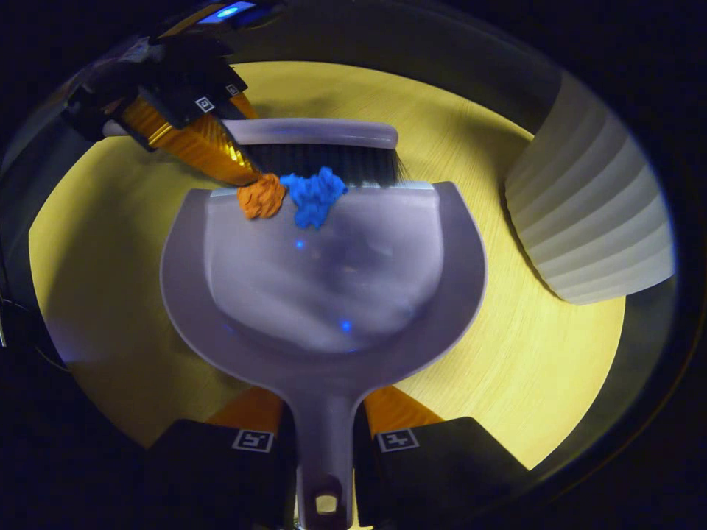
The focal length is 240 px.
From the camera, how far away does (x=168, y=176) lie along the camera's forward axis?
195mm

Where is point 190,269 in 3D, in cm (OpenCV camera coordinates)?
(-11.7, 0.3, 14.1)

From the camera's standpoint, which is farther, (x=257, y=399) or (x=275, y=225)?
(x=275, y=225)

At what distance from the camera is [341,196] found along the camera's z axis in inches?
7.06

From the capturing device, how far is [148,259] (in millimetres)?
167

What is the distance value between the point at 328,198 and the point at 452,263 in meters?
0.107

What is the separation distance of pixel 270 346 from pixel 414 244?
0.432 feet

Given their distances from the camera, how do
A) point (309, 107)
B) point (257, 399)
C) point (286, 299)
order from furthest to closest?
point (309, 107)
point (286, 299)
point (257, 399)

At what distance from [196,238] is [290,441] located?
0.552 feet

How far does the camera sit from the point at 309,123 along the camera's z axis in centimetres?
14.2

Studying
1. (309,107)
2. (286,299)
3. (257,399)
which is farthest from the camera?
(309,107)

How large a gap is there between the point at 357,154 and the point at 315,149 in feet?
0.110

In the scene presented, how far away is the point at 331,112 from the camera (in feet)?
0.789

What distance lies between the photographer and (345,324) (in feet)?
0.501

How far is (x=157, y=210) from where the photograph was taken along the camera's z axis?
18.2 cm

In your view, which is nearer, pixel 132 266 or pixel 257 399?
pixel 257 399

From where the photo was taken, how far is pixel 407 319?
15.5 cm

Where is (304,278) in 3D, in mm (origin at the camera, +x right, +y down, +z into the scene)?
(-34, 11, 161)

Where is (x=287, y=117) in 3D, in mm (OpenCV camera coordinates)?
(-74, -212, 233)

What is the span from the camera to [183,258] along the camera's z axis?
0.448 ft

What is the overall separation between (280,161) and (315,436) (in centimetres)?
20.4

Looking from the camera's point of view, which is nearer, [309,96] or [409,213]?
[409,213]

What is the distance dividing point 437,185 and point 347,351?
0.164 m
